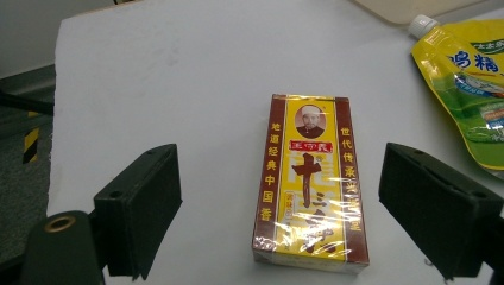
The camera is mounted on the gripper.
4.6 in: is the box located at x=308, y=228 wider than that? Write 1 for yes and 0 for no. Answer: 0
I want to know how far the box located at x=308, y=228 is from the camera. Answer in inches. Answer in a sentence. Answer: In this image, the depth of the box located at x=308, y=228 is roughly 5.4 in.
